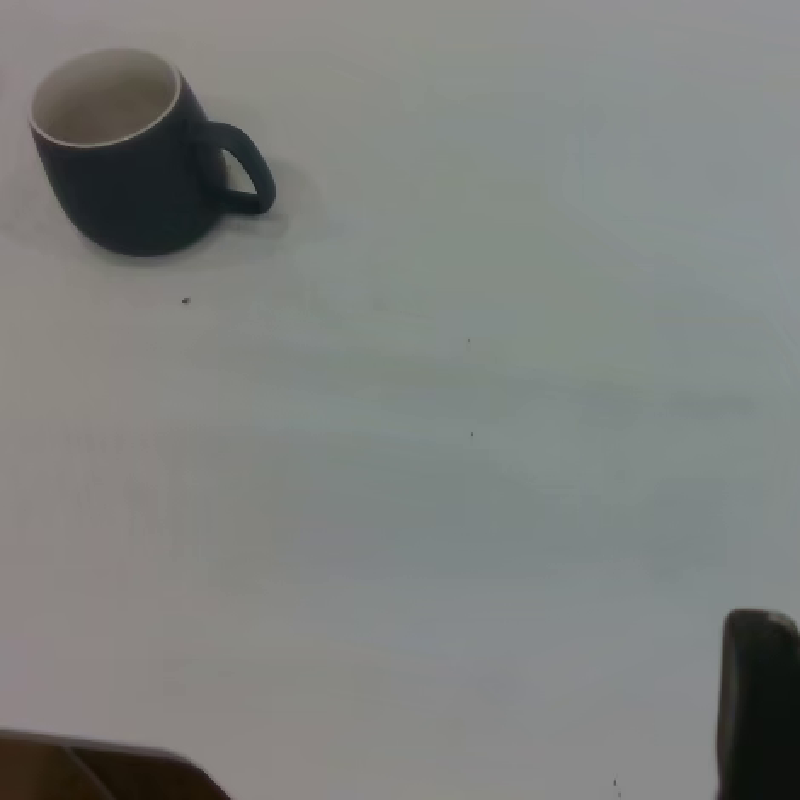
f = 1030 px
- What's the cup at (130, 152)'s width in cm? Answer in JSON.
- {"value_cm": 8.9}
